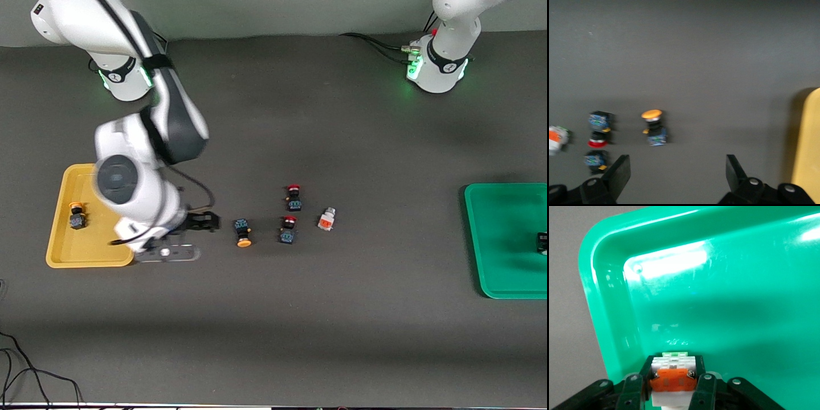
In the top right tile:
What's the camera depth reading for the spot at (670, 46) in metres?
~0.340 m.
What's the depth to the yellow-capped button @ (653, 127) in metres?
~0.353 m.
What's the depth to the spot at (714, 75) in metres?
~0.348 m.
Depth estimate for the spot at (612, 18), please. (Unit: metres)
~0.334 m.
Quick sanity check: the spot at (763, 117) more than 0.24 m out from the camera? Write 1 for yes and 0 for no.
1
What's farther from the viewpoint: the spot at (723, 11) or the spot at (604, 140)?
The spot at (604, 140).
